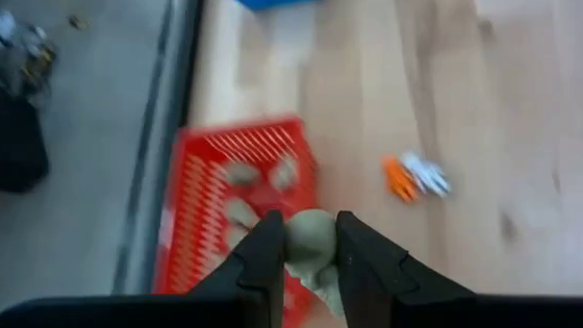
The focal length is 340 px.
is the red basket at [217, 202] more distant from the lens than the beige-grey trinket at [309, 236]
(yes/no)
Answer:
Yes
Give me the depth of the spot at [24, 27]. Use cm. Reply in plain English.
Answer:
From the lens, the spot at [24, 27] is about 253.2 centimeters away.
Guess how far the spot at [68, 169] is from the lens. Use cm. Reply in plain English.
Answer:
Measured from the camera, the spot at [68, 169] is 187.7 centimeters away.
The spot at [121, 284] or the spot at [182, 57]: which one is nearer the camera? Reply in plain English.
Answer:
In this photo, of the spot at [121, 284] and the spot at [182, 57], the one closer to the camera is the spot at [182, 57].
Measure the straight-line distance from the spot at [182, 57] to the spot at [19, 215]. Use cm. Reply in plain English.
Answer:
The spot at [19, 215] lies at a distance from the spot at [182, 57] of about 227.1 centimeters.
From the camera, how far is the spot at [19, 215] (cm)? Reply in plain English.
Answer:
The camera is separated from the spot at [19, 215] by 197.7 centimeters.
